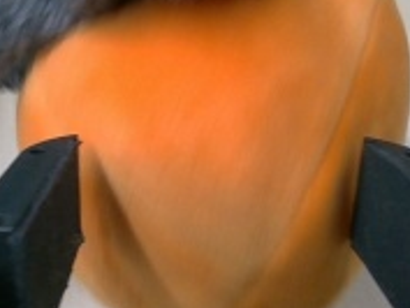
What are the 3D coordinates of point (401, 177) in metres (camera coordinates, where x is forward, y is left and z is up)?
(0.086, -0.032, -0.004)

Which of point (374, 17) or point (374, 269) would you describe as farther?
point (374, 17)

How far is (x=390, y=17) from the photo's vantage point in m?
0.122

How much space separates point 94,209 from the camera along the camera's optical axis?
0.403 ft

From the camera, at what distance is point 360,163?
3.94 inches

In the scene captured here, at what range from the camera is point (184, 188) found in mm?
114

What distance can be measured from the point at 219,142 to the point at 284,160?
1.5 cm

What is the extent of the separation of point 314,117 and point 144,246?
0.049m

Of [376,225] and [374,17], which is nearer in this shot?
[376,225]

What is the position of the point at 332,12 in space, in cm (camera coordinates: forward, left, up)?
(12.0, -3.0, 3.3)

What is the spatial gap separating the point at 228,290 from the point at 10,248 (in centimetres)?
6.3

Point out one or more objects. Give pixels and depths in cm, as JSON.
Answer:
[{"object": "ball", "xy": [216, 123], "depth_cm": 11.2}]

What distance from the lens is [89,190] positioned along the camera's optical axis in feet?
0.392

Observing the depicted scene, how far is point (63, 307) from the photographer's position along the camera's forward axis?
0.639 ft

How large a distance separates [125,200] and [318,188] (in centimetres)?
4.4

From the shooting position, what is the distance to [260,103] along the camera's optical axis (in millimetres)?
113

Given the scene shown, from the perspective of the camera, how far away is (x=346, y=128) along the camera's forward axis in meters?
0.099
